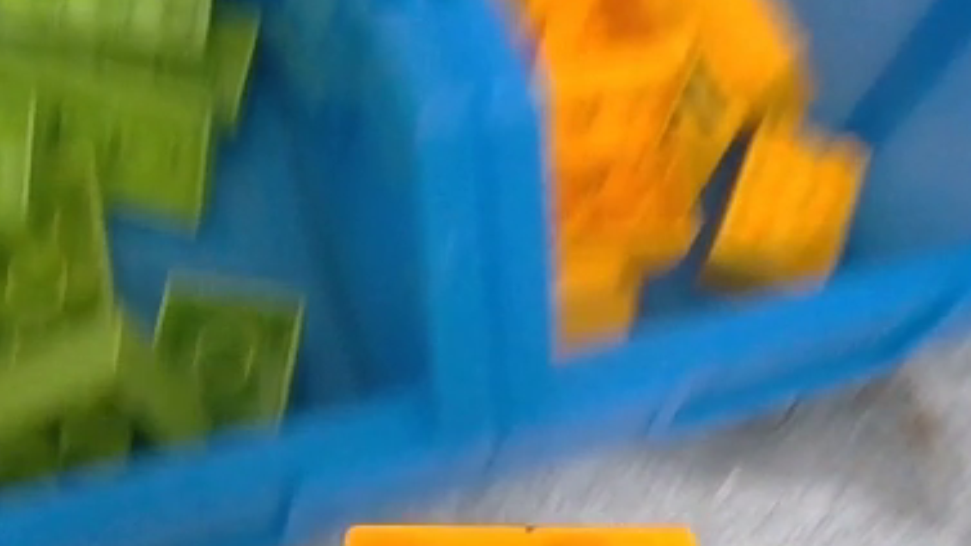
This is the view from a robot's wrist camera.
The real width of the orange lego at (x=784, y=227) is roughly 0.033 metres.
